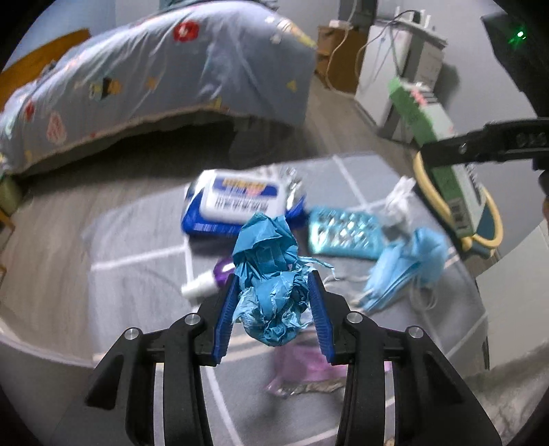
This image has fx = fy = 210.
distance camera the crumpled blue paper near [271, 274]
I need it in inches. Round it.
About 5 inches.
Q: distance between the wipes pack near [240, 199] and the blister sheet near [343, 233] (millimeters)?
About 129 millimeters.
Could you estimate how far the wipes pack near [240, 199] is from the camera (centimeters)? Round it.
About 24 centimeters.
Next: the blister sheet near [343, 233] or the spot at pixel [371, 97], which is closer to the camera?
The blister sheet near [343, 233].
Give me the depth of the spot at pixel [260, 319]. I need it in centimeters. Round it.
About 10 centimeters.
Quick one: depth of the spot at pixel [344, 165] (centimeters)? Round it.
About 34 centimeters.
